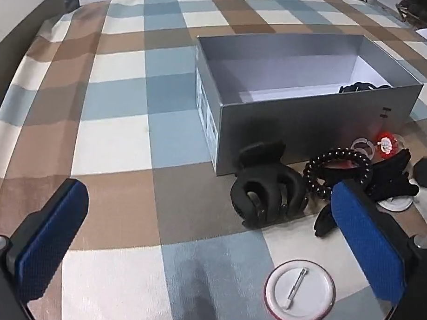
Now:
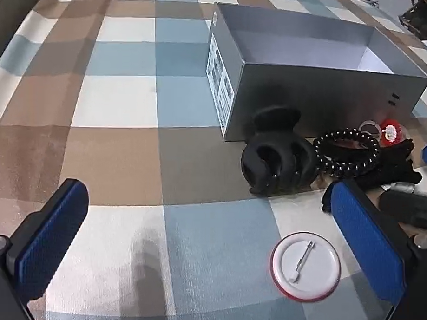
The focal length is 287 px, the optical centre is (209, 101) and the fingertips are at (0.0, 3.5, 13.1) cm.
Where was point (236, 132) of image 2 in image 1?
[226, 167]
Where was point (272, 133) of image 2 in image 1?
[258, 168]
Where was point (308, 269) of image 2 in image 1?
[301, 295]
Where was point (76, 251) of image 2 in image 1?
[86, 294]
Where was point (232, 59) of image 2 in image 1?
[213, 98]
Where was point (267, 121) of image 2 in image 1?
[251, 158]
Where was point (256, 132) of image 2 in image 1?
[243, 168]
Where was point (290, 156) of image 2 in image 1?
[276, 190]
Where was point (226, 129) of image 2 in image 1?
[216, 164]
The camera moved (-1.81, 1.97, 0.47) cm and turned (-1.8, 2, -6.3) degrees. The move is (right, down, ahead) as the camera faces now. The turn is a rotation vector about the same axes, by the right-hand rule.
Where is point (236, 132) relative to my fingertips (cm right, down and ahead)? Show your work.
In image 1: (226, 167)
Lens distortion: small
Without the rotation = (226, 167) rotated by (1.8, -2, 6.3) degrees = (209, 158)
Shift in x = 209 - 236 = -27 px
Pixels from centre = 209 - 209 = 0 px
Depth = (focal length * move right - pixels from centre * move ahead) / shift = (287 * (-1.81) - 0 * 0.47) / (-27) = (-519.47 - 0) / (-27) = -519.47 / (-27) = 19.2 cm
Right of the camera = (x - centre x) * depth / focal length = (236 - 209) * 19.2 / 287 = 1.8 cm
Down from the camera = (y - centre y) * depth / focal length = (132 - 101) * 19.2 / 287 = 2.1 cm
From the fingertips = (right, down, depth) - fingertips = (1.8, 2.1, 19.2) - (0.0, 3.5, 13.1) = (1.8, -1.4, 6.1) cm
Between the fingers? no
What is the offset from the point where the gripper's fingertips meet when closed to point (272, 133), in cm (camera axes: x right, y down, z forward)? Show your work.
In image 1: (258, 168)
Lens distortion: small
Without the rotation = (258, 168) rotated by (1.8, -2, 6.3) degrees = (240, 163)
Shift in x = 240 - 272 = -32 px
Pixels from centre = 240 - 209 = 31 px
Depth = (focal length * move right - pixels from centre * move ahead) / shift = (287 * (-1.81) - 31 * 0.47) / (-32) = (-519.47 - 14.57) / (-32) = -534.04 / (-32) = 16.7 cm
Right of the camera = (x - centre x) * depth / focal length = (272 - 209) * 16.7 / 287 = 3.7 cm
Down from the camera = (y - centre y) * depth / focal length = (133 - 101) * 16.7 / 287 = 1.9 cm
From the fingertips = (right, down, depth) - fingertips = (3.7, 1.9, 16.7) - (0.0, 3.5, 13.1) = (3.7, -1.6, 3.6) cm
Between the fingers? no
